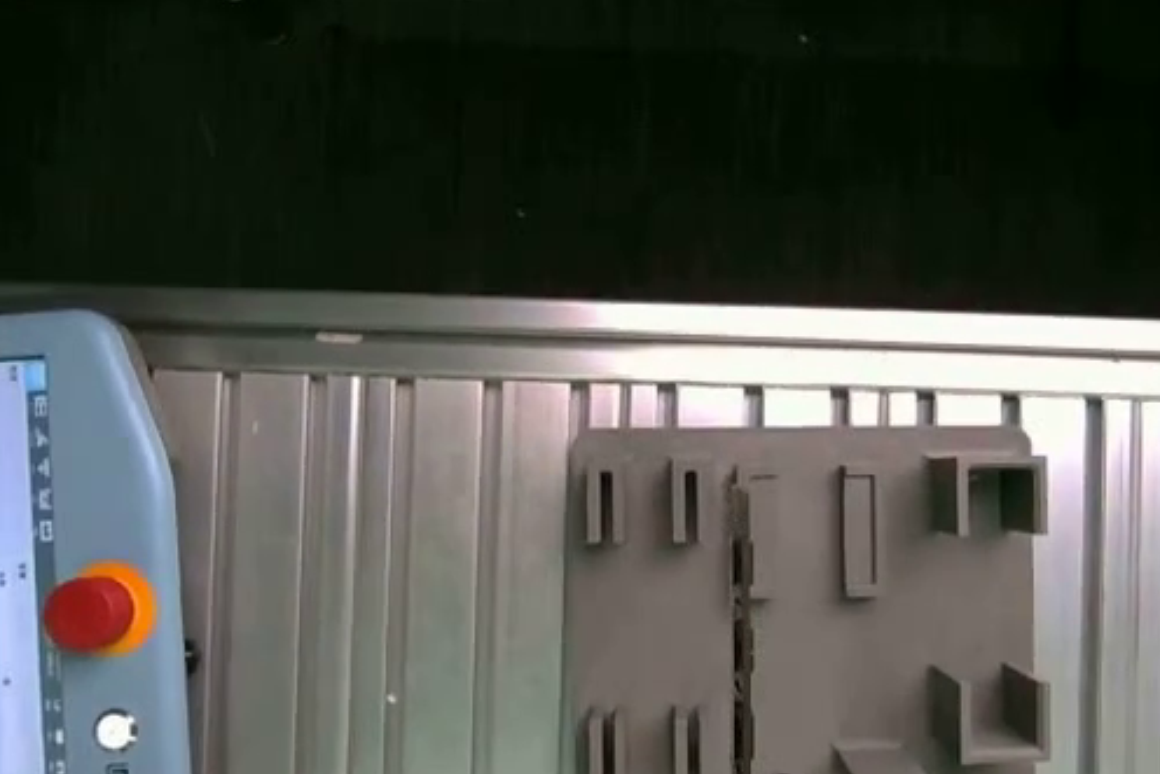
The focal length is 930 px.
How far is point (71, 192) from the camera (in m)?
1.217
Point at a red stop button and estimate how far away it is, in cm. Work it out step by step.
Position in the image: (90, 611)
Opposite edges: (88, 576), (88, 651)
Apparent size = 651 - 576 = 75 px
True size ≈ 2.9 cm
Distance from the camera = focal length * true size / apparent size = 930 * 2.9 / 75 = 36.0 cm
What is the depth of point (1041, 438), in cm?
42.5
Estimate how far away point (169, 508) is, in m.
0.377
